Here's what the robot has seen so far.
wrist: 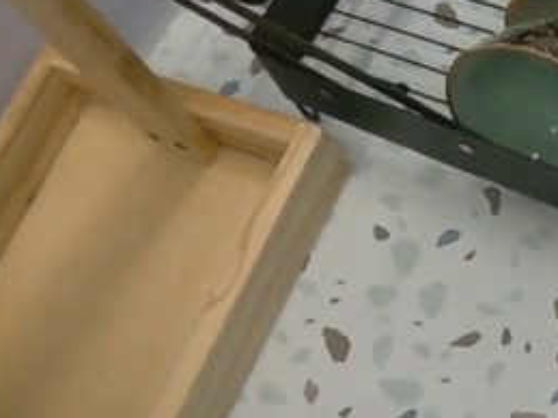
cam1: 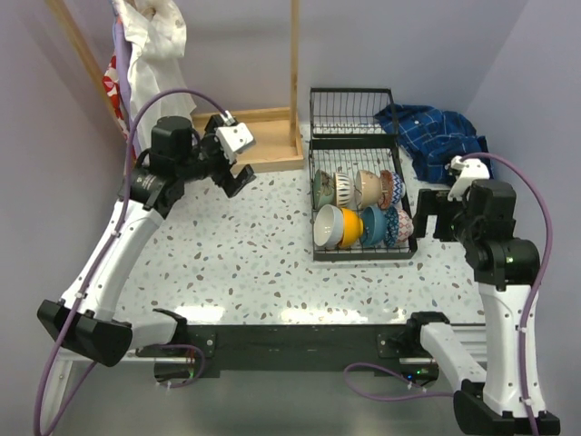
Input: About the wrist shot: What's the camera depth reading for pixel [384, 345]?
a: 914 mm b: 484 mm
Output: b: 484 mm
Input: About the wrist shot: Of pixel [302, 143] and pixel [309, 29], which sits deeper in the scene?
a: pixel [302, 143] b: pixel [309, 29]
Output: b: pixel [309, 29]
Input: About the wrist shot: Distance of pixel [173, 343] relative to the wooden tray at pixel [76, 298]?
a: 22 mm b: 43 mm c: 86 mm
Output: c: 86 mm
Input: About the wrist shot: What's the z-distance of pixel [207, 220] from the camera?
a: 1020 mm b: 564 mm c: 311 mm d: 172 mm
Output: b: 564 mm
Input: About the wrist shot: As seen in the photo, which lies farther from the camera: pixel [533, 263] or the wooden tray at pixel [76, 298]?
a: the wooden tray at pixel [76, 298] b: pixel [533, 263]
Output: a: the wooden tray at pixel [76, 298]
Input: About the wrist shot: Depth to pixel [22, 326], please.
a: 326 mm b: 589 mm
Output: b: 589 mm
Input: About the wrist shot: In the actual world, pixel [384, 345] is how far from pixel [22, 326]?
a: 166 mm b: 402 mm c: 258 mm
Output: c: 258 mm
